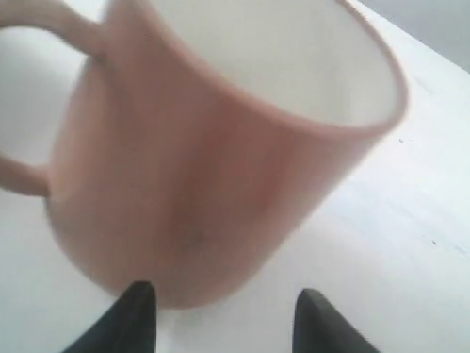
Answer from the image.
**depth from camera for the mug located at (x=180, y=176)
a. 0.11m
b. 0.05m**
a

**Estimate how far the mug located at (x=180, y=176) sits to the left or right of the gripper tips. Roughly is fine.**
left 0.01m

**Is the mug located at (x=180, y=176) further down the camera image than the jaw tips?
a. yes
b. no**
b

